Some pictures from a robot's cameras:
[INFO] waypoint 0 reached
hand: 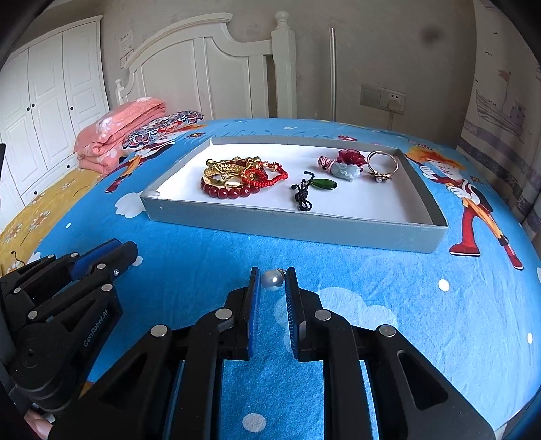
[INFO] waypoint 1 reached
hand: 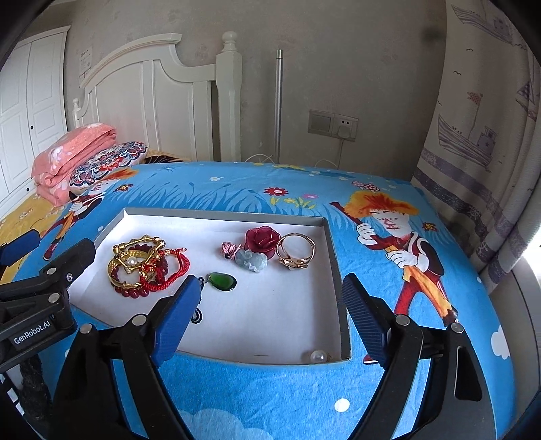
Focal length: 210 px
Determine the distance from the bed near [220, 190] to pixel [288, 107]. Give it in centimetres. around 50.4 cm
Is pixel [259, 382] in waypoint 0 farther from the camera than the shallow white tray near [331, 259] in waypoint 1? no
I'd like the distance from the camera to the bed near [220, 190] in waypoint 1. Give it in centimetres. around 36.9 cm
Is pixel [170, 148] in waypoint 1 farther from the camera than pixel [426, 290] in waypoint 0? yes
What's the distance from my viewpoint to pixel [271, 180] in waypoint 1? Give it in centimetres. around 40.6 cm
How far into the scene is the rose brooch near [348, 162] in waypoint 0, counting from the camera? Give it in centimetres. around 24.5 cm
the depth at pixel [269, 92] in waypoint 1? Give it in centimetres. around 66.8 cm
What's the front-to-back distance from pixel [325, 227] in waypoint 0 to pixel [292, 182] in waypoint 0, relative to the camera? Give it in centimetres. around 8.4 cm
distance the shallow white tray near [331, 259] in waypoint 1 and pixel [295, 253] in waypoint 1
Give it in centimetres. around 4.5 cm
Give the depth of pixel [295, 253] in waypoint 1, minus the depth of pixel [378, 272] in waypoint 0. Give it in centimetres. 9.7 cm
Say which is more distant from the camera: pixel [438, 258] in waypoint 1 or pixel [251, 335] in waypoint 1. pixel [438, 258] in waypoint 1
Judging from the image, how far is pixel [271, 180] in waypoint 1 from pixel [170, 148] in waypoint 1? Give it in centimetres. around 72.7 cm
